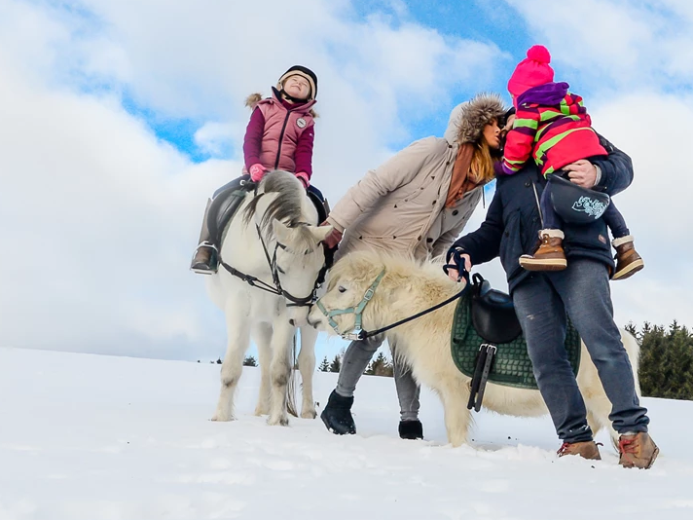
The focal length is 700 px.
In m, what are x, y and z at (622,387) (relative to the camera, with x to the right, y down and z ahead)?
(1.58, 0.73, 3.94)

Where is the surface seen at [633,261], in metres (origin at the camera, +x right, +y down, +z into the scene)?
(1.74, 0.01, 4.18)

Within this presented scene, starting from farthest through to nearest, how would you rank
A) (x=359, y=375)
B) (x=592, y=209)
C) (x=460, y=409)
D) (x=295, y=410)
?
(x=295, y=410) → (x=359, y=375) → (x=460, y=409) → (x=592, y=209)

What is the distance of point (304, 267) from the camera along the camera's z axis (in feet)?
17.8

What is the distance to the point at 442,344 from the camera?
477 centimetres

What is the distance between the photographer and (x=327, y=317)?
5.15m

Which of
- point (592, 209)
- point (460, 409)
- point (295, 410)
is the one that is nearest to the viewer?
point (592, 209)

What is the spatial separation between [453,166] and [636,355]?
1.82m

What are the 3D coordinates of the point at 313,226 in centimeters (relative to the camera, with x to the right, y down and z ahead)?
(-25, -26, 537)

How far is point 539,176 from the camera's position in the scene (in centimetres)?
429

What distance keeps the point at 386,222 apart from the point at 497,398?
5.09 feet

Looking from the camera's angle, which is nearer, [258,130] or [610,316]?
[610,316]

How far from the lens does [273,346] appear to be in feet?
19.2

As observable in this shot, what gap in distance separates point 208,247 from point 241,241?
0.51m

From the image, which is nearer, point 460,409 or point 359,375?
point 460,409

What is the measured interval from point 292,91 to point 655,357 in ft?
180

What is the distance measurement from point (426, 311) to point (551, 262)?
1.18 meters

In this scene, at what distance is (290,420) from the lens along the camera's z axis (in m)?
6.48

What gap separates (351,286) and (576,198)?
5.85ft

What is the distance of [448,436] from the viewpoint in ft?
15.6

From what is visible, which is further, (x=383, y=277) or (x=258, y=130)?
(x=258, y=130)

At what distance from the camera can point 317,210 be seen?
5.94 meters

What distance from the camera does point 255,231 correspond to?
18.4 ft
